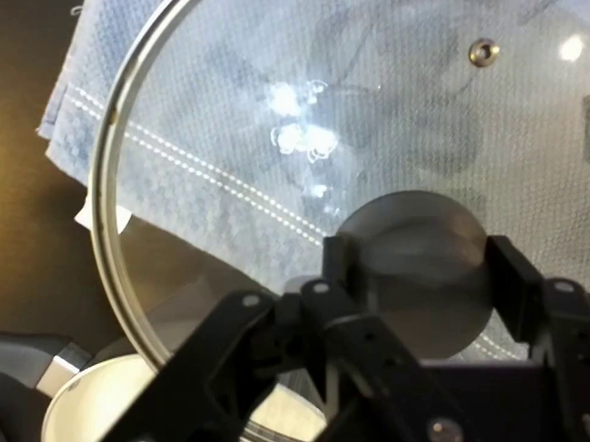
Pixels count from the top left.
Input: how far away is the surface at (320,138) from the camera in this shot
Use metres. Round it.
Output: approximately 0.31 m
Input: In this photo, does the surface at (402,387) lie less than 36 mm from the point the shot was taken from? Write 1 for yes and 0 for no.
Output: 0
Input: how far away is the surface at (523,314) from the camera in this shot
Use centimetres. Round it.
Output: approximately 13 cm
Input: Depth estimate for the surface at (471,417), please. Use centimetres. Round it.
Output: approximately 8 cm
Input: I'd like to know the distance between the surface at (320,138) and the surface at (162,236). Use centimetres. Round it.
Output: approximately 15 cm
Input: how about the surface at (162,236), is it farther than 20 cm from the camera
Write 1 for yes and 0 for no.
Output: 1
